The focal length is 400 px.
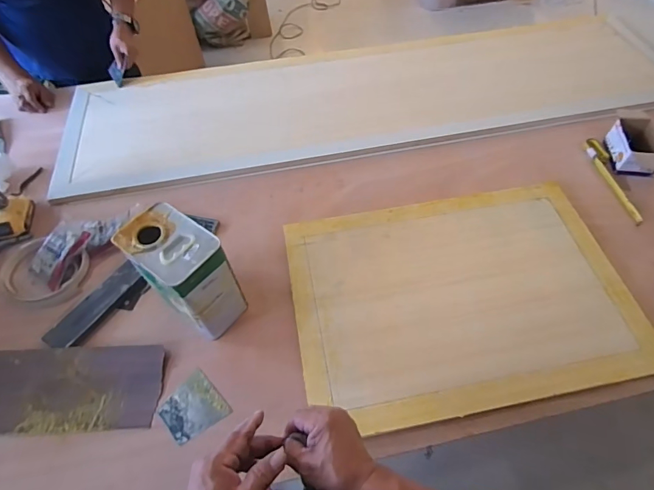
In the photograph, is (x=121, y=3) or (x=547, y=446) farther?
(x=547, y=446)

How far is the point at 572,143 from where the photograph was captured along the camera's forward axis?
3.419 ft

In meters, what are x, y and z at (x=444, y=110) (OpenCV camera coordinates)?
(0.418, -0.478, 1.387)

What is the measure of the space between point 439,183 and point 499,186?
0.17m

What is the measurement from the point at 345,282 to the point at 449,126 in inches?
33.97

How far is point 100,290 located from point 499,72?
136.5cm

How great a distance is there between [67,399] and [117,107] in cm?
80.1

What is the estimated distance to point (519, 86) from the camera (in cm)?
133.9

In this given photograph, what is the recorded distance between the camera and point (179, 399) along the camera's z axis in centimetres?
73.7

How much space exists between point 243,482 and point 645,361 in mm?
719

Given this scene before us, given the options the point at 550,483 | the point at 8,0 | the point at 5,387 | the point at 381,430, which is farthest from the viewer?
the point at 550,483

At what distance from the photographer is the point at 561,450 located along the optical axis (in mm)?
1375

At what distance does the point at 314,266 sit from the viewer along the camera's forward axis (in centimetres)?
84.4

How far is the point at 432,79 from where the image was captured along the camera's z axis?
1.35 metres

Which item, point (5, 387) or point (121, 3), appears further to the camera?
point (121, 3)

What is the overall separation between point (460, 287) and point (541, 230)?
243mm

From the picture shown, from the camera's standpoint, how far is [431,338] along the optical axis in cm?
76.5

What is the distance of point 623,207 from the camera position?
92.7 cm

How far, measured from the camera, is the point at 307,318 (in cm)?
79.2

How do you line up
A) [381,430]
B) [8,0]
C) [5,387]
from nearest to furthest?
[381,430], [5,387], [8,0]

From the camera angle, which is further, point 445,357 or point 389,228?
point 389,228

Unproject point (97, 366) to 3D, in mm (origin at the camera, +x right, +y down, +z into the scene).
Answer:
(-429, 228, 761)

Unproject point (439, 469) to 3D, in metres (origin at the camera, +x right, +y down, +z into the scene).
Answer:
(0.372, 0.741, 1.288)
